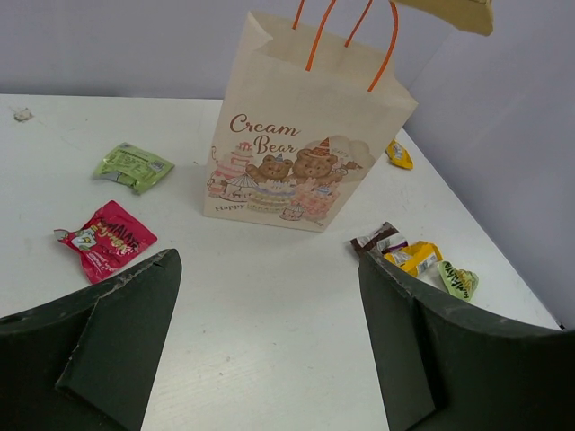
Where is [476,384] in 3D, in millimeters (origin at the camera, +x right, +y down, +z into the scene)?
(34, 29, 61)

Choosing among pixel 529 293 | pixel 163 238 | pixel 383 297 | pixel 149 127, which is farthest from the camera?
pixel 529 293

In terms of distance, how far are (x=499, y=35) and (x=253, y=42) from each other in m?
0.65

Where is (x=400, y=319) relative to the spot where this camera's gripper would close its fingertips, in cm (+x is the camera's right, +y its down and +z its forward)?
(3.8, 1.1, -5.2)

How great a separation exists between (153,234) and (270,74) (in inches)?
10.84

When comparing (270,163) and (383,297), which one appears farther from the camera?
(270,163)

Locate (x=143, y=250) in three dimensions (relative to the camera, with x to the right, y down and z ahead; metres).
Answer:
(-0.188, 0.044, 0.481)

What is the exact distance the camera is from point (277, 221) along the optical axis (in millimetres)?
577

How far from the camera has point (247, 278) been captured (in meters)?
0.51

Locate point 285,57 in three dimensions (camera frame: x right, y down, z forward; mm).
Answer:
(5, -170, 369)

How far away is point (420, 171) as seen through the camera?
2.759ft

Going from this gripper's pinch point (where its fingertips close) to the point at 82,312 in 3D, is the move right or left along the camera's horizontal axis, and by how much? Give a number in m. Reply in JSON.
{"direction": "left", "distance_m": 0.041}

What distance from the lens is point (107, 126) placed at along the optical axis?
1.924 feet

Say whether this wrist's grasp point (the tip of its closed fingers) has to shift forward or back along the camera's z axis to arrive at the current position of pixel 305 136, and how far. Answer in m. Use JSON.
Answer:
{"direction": "forward", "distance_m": 0.285}

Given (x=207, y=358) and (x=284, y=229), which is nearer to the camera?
(x=207, y=358)

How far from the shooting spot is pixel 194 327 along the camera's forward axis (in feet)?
1.46

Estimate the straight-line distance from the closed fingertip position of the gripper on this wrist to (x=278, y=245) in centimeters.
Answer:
41.7

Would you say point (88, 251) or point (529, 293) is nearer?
point (88, 251)

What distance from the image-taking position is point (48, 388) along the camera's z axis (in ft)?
0.22

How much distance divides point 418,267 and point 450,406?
1.901ft

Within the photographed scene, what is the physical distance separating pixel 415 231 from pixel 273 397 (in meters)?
0.44

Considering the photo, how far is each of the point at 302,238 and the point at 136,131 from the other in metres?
0.34

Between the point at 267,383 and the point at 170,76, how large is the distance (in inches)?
21.95

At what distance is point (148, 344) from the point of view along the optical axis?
11.6 cm

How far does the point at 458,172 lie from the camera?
2.862 feet

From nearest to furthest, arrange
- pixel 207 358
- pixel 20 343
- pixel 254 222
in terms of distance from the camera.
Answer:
pixel 20 343 < pixel 207 358 < pixel 254 222

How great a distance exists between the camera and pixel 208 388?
1.347 ft
